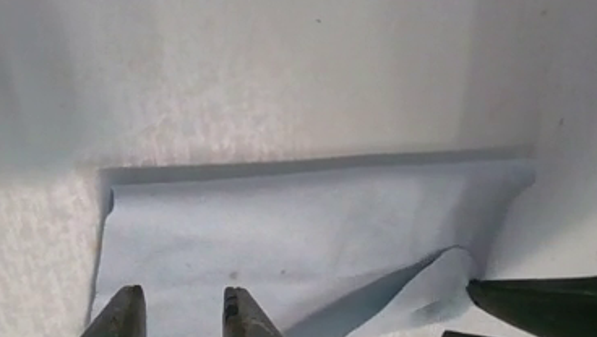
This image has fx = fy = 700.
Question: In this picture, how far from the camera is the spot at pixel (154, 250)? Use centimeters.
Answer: Estimated at 18 cm.

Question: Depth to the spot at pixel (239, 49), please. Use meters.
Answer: The spot at pixel (239, 49) sits about 0.17 m away.

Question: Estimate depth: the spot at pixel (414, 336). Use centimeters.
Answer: Depth: 25 cm.

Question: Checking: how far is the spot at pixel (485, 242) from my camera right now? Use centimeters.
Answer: 25 cm, roughly.

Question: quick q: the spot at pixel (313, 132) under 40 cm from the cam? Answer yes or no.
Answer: Yes.

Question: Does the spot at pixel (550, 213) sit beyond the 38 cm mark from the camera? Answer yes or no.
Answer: No.

